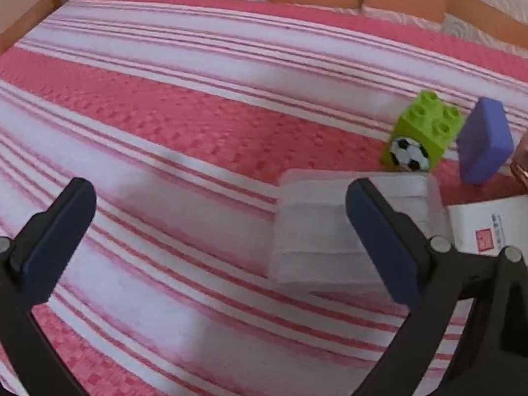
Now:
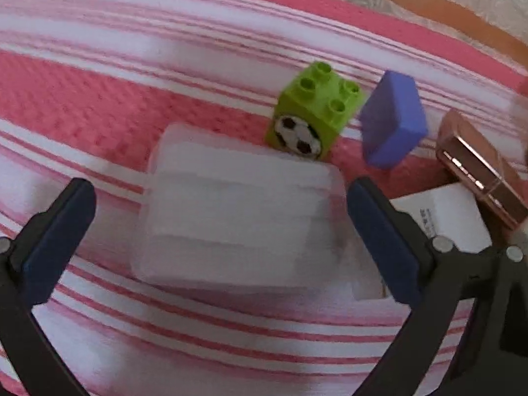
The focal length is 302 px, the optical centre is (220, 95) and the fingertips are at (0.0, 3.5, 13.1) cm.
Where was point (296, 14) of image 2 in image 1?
[399, 46]
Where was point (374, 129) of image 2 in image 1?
[469, 149]
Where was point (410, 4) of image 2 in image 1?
[495, 30]
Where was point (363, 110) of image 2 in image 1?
[459, 134]
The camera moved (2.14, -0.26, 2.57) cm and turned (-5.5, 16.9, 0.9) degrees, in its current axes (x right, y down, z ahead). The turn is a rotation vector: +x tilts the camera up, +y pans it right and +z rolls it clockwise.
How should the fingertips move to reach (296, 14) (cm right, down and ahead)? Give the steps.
Match in image 1: (399, 46)
Lens distortion: too large to triangulate
Depth by eye ≈ 24.0 cm
Right of the camera ≈ 6.4 cm
Down from the camera ≈ -6.7 cm
Offset = (right, down, depth) − fingertips = (6.4, -6.7, 24.0) − (0.0, 3.5, 13.1) = (6.4, -10.2, 10.9) cm
Is that point where the fingertips would close? no
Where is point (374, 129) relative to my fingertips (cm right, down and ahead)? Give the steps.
Match in image 1: (469, 149)
Lens distortion: too large to triangulate
Depth by eye ≈ 14.6 cm
Right of the camera ≈ 8.3 cm
Down from the camera ≈ 1.8 cm
Offset = (right, down, depth) − fingertips = (8.3, 1.8, 14.6) − (0.0, 3.5, 13.1) = (8.3, -1.7, 1.5) cm
Is that point where the fingertips would close? no
